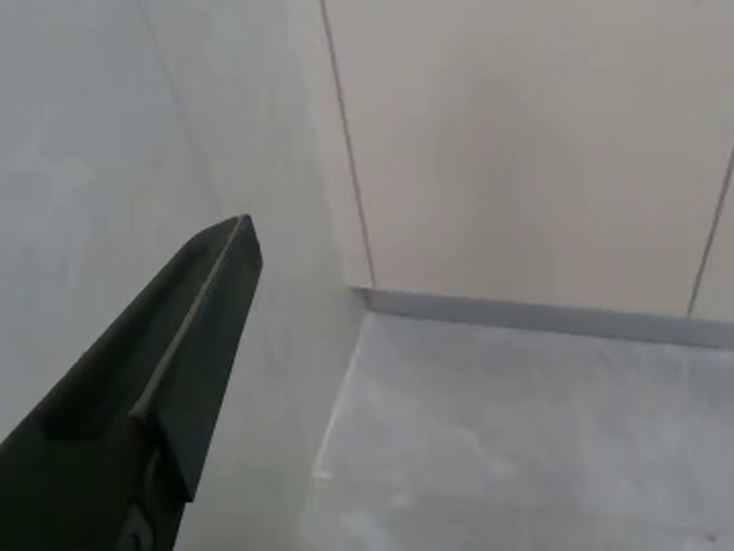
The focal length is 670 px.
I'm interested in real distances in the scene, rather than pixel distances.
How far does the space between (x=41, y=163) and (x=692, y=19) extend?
513 mm

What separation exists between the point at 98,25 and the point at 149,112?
0.070 metres

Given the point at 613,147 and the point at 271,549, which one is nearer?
the point at 613,147

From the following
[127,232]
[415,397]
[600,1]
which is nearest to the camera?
[127,232]

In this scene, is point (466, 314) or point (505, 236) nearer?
point (505, 236)

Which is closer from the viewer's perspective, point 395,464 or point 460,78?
point 460,78

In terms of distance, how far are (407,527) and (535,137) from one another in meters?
0.473

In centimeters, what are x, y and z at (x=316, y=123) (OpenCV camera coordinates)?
(-5.3, -16.7, 72.9)

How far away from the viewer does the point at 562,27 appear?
57.6 centimetres

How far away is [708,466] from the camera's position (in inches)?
29.59

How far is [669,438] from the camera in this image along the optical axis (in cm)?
78.4

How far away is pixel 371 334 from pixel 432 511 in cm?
27.0

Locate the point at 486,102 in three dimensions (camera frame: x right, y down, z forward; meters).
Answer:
(0.123, -0.176, 0.653)

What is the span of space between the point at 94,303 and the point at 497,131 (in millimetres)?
422

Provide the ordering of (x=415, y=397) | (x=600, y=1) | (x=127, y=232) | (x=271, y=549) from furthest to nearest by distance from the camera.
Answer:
(x=415, y=397) → (x=271, y=549) → (x=600, y=1) → (x=127, y=232)

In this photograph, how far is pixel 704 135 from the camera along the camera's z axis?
60.7cm

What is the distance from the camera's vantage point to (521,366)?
884 mm

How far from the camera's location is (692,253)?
27.98 inches

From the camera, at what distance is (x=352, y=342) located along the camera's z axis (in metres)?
0.913

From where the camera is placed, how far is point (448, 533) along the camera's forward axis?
29.83 inches

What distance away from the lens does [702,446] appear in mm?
770

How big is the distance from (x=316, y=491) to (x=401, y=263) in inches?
11.89

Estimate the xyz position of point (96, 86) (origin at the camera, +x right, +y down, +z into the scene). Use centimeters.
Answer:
(-16.5, -11.7, 42.7)
